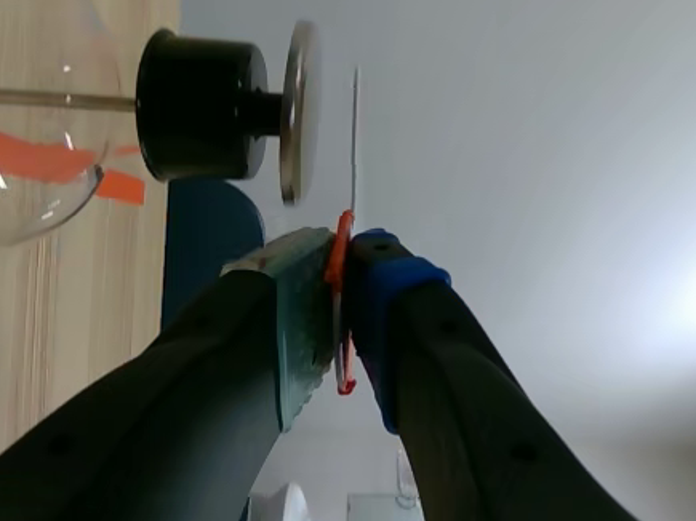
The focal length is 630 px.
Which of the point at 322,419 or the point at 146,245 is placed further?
the point at 322,419

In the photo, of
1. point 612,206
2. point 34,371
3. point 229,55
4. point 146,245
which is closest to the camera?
point 229,55

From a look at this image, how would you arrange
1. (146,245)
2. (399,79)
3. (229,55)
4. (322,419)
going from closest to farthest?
(229,55) → (146,245) → (399,79) → (322,419)

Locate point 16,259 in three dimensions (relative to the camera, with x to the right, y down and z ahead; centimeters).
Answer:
(-16.4, -0.1, 32.5)

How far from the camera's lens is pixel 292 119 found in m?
0.15

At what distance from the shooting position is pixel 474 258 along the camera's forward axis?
1.62 m

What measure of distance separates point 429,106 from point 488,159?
0.20m

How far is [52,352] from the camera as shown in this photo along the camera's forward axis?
36.9 cm

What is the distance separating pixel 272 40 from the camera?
3.636 feet

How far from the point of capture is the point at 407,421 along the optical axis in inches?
3.83

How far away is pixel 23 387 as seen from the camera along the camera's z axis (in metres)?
0.34

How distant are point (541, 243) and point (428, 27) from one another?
69.4 centimetres

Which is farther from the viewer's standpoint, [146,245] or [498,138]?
[498,138]

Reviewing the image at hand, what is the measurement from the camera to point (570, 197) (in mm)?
1396

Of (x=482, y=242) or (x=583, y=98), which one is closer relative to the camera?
(x=583, y=98)

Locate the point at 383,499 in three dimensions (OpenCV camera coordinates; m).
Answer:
(0.160, 1.065, 2.822)

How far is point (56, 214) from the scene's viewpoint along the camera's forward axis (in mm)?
361

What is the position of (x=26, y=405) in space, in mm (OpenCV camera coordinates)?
(-168, 76, 346)

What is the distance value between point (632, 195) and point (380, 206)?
0.58 metres

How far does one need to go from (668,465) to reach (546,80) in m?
2.20

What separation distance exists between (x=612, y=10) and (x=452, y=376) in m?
1.11

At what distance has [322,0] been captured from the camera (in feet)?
3.38

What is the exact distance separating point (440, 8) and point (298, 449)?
228.6cm
